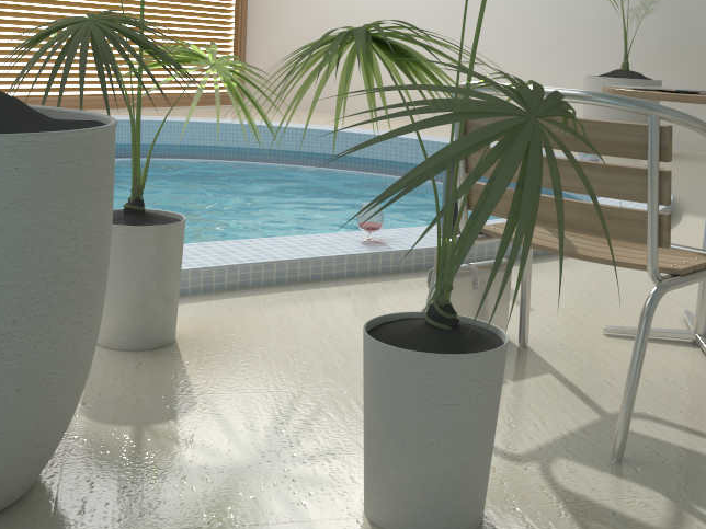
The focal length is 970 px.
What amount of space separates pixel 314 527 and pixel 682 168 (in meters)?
6.41

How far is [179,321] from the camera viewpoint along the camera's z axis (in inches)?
109

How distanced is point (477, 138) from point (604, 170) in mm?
869

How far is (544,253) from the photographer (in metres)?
3.92

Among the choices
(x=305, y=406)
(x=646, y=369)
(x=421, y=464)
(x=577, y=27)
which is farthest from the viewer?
(x=577, y=27)

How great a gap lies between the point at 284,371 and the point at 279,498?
0.67m

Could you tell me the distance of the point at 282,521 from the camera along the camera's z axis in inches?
65.6

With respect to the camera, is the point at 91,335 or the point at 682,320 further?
the point at 682,320

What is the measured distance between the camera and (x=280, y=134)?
8200 mm

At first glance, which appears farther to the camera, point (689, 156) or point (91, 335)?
point (689, 156)

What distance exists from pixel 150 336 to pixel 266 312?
0.47m

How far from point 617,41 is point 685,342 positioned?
691 cm

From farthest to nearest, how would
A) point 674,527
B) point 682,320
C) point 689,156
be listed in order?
1. point 689,156
2. point 682,320
3. point 674,527

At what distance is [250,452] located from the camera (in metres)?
1.93

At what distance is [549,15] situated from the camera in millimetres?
9423

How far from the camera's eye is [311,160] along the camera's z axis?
829 cm

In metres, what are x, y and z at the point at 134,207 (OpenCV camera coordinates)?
(-0.56, -0.15, 2.49)

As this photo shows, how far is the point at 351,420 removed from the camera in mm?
2119

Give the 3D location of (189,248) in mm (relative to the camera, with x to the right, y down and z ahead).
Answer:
(-558, -57, 3332)

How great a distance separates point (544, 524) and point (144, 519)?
2.22 ft

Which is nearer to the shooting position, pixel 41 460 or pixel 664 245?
pixel 41 460

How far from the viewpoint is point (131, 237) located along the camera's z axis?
2.41m

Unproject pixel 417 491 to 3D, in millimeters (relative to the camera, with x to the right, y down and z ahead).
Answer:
(105, 367, 1602)
